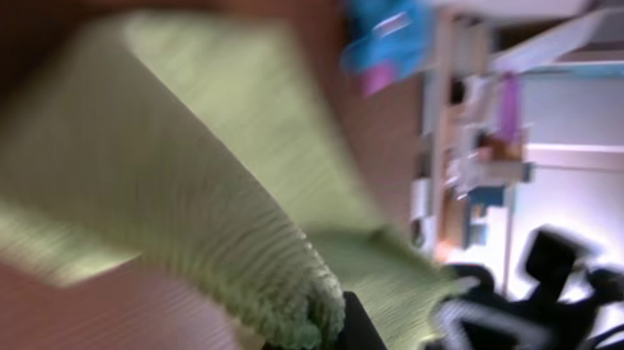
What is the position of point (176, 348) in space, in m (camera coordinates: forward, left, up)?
(0.278, 0.090, -0.115)

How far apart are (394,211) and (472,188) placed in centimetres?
85.8

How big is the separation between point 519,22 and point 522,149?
2.643ft

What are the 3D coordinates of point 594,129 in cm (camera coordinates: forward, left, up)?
(258.3, -181.2, 28.9)

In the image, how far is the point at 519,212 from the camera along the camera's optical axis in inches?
112.90

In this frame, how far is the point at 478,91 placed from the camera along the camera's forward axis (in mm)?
1270

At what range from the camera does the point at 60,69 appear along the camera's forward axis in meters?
0.185

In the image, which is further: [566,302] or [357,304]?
[566,302]

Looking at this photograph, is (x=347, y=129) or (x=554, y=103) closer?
(x=347, y=129)

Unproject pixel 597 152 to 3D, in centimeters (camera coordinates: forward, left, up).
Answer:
(260.6, -185.1, 14.4)

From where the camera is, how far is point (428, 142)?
1138 mm

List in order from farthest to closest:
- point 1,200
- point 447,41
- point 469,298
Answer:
point 447,41 → point 469,298 → point 1,200

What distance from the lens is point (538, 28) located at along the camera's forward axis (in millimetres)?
1335

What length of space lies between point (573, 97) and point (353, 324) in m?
3.056

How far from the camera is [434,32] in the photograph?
1156mm

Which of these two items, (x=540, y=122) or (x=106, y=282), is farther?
(x=540, y=122)

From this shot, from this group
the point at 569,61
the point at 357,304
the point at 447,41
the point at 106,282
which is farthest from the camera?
the point at 569,61

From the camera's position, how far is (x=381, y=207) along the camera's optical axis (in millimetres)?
717

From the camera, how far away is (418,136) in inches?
37.72

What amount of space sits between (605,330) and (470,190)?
1.302m

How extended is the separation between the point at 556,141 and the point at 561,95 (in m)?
0.300

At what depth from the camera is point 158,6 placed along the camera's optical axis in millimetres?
239

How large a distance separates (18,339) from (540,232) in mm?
313
